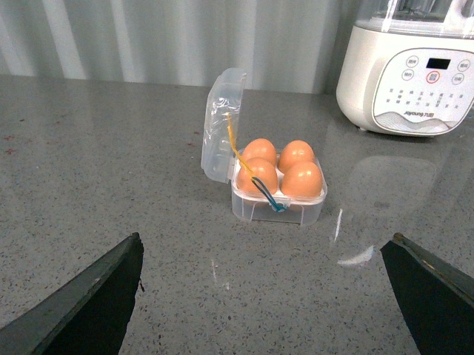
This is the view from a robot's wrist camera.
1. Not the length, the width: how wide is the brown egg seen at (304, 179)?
1.6 inches, roughly.
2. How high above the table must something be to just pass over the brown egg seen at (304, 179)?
Its top is 2.3 inches up.
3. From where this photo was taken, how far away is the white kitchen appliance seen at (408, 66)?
About 17.5 inches.
